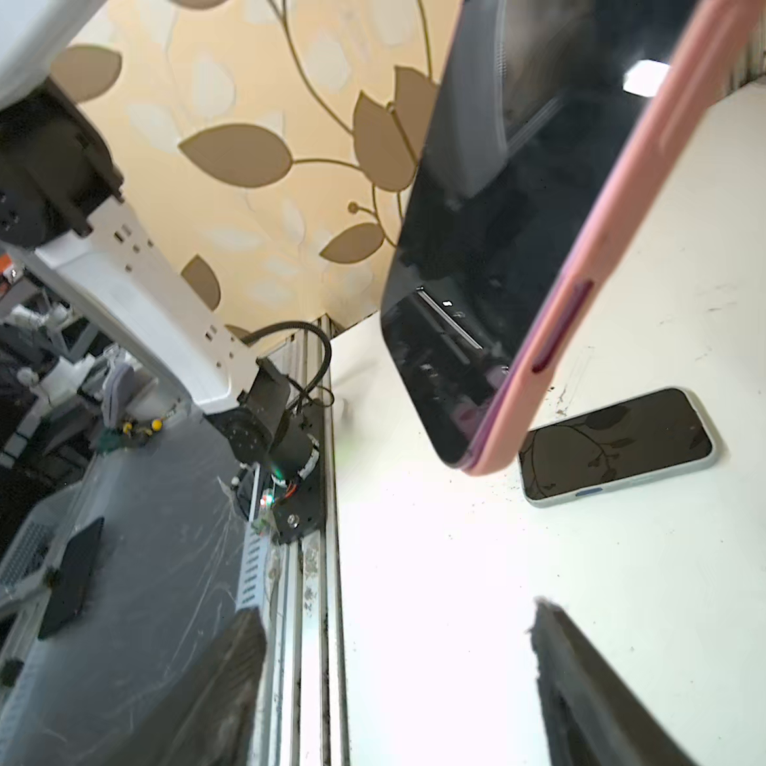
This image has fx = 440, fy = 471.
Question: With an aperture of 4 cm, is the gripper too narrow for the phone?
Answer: yes

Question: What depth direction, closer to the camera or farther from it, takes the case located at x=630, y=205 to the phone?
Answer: farther

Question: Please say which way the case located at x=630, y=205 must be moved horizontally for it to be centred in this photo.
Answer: left

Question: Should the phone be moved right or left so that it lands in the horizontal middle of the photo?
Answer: left

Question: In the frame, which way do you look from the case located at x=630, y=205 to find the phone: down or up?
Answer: down

